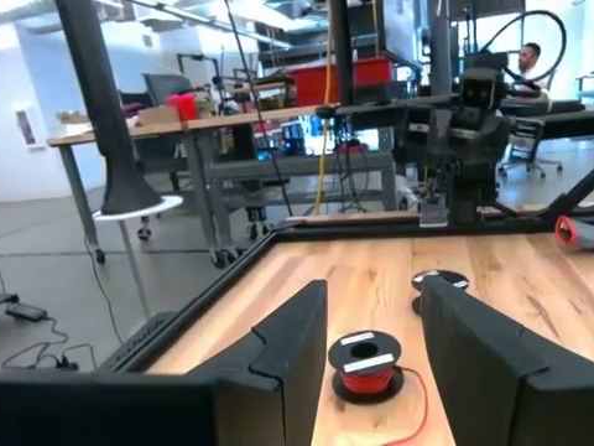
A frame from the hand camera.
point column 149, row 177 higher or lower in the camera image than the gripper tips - higher
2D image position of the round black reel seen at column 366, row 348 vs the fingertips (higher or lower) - lower
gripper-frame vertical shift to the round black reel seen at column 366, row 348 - down: 179mm
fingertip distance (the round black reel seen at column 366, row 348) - 281mm
